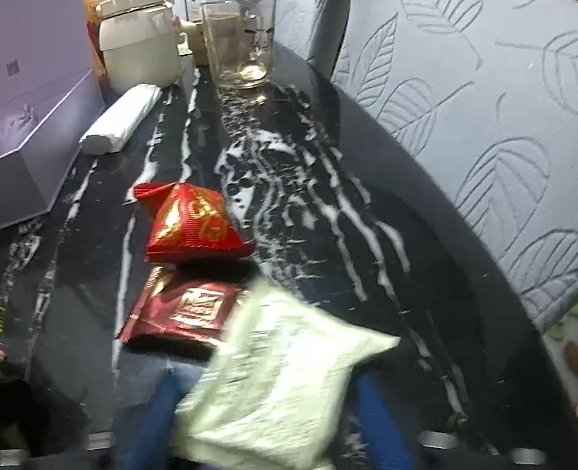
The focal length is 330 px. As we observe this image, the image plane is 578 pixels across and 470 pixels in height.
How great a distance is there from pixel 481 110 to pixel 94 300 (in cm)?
31.2

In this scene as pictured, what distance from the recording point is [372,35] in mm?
346

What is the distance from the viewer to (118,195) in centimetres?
20.8

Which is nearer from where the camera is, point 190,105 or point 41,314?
point 41,314

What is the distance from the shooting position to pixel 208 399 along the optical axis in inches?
4.20

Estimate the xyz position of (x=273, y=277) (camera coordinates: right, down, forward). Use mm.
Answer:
(-7, 20, 157)

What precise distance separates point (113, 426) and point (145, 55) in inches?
14.77

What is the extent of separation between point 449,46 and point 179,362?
34.8 centimetres

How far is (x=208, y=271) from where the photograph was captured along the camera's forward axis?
0.151m

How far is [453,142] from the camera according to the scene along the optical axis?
0.263 metres

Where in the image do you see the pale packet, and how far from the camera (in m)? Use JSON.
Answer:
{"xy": [270, 386], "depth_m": 0.111}

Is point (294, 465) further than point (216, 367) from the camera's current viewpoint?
No

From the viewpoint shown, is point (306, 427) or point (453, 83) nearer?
point (306, 427)

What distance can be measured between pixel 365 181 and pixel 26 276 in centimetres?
22.9

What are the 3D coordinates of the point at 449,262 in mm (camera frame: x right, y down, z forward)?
(90, 12, 168)

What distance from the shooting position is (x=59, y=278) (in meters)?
0.154

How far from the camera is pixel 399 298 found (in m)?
0.149

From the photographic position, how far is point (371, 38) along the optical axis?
34.9cm
